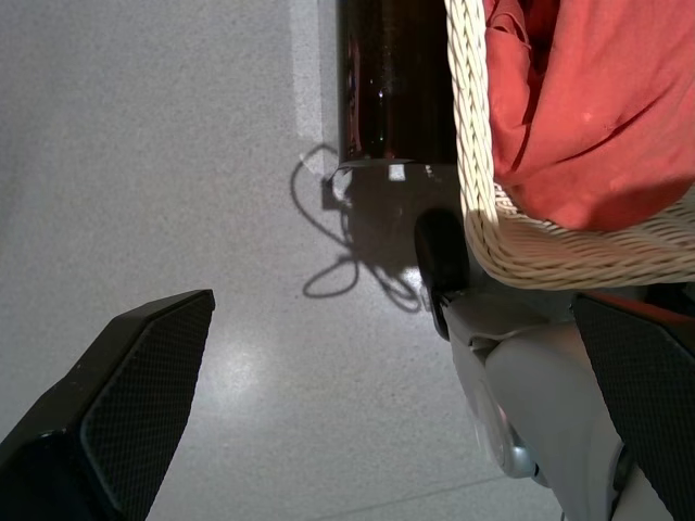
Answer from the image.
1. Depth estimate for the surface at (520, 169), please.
Somewhere near 25.1cm.
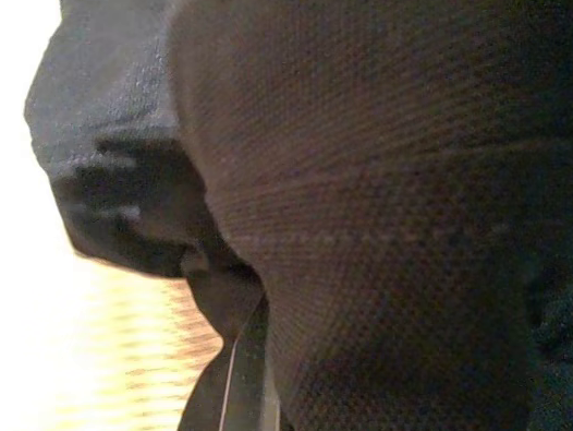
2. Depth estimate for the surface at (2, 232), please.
Somewhere near 14.7cm.
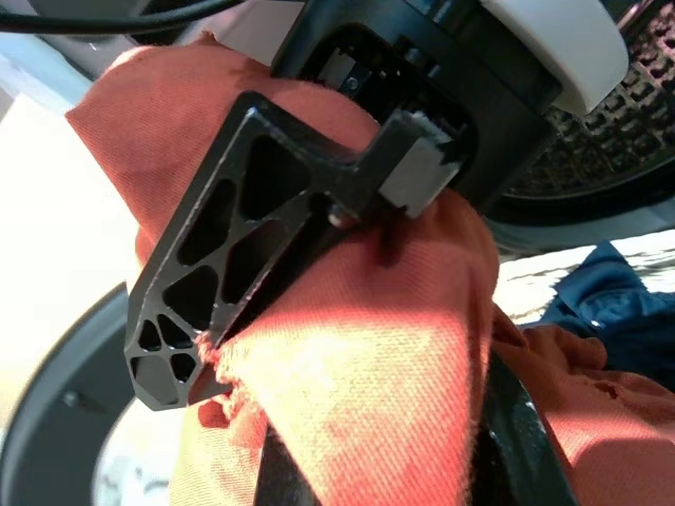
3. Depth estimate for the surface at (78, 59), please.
Somewhere near 25.1cm.
